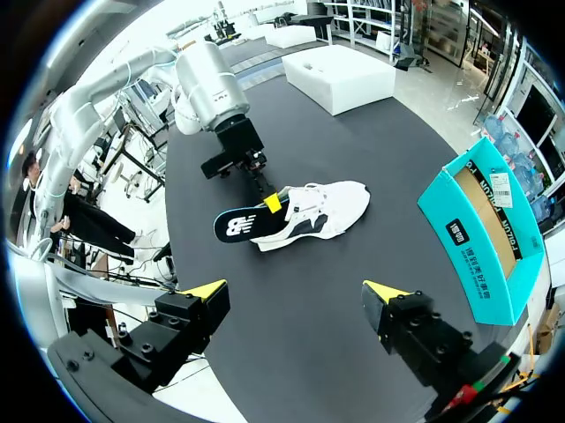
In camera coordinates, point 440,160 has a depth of 43.2 centimetres.
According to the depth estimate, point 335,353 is 31.7 centimetres from the camera.
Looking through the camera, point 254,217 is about 34.3 centimetres away.
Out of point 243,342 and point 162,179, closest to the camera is point 243,342.
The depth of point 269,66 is 93.9 centimetres.
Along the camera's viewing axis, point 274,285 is 39.8 centimetres out.
